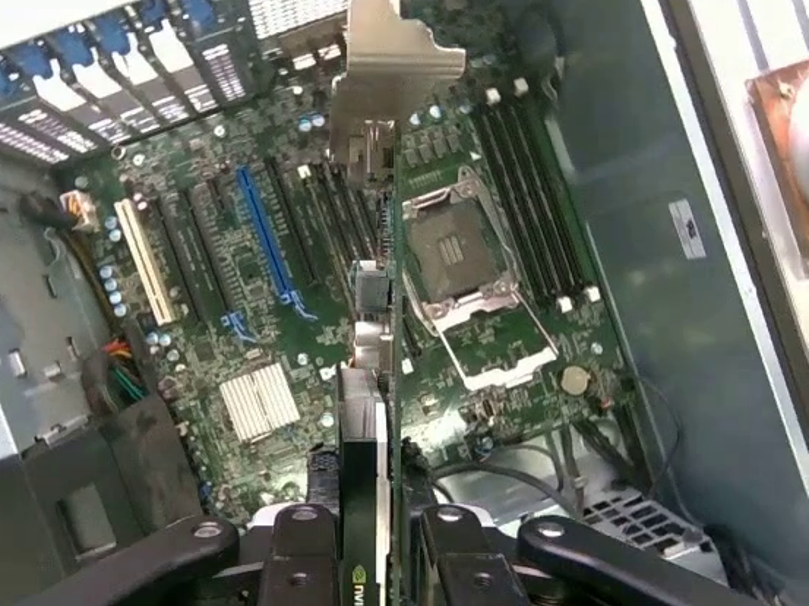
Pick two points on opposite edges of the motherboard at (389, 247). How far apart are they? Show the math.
Real size ≈ 31.2 cm
Edge pixels: (133, 346), (562, 181)
Apparent size = √((562 - 133)² + (346 - 181)²) = 460 px
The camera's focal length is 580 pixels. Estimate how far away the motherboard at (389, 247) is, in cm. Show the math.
Distance from the camera = focal length · real size / apparent size = 580 · 31.2 / 460 = 39.3 cm
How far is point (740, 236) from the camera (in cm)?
25.1
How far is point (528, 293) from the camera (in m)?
0.40
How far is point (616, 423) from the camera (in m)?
0.42
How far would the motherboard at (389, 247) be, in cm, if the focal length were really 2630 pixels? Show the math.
Distance from the camera = focal length · real size / apparent size = 2630 · 31.2 / 460 = 178.4 cm
